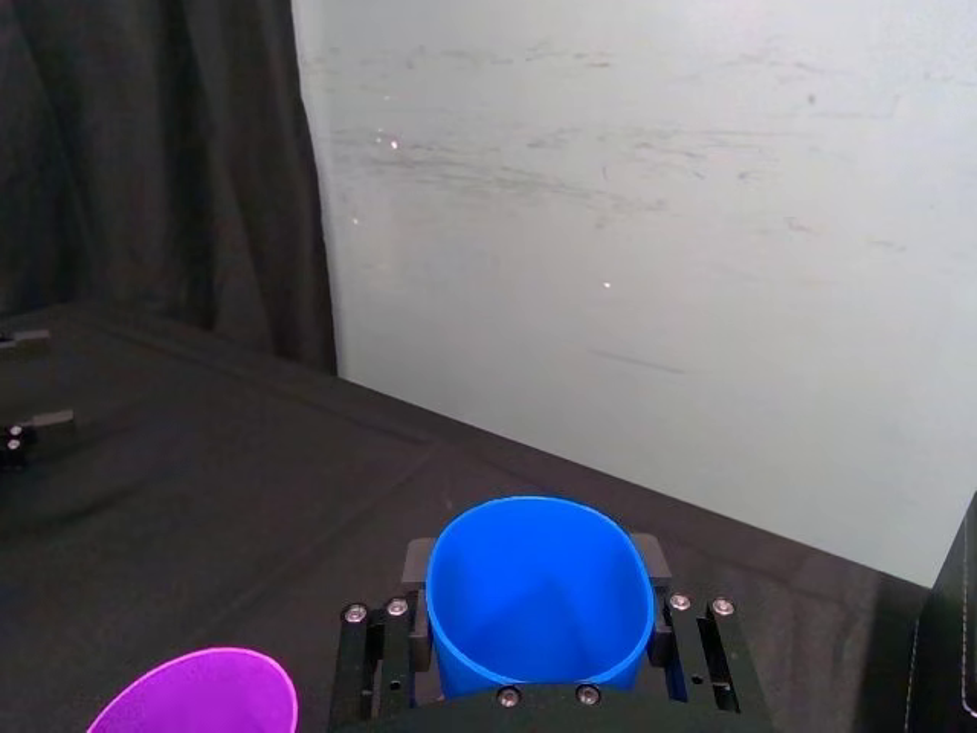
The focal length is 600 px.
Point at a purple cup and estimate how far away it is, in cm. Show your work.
Location: (211, 691)
Endpoints: (124, 690), (295, 690)
Size in the image = 295 - 124 = 171 px
Real size ≈ 5.6 cm
Distance from the camera = focal length * real size / size in the image = 600 * 5.6 / 171 = 19.6 cm
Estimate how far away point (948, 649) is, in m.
0.230
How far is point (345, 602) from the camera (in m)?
0.334
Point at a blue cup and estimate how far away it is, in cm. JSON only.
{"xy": [541, 596], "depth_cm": 18.5}
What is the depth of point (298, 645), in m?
0.307
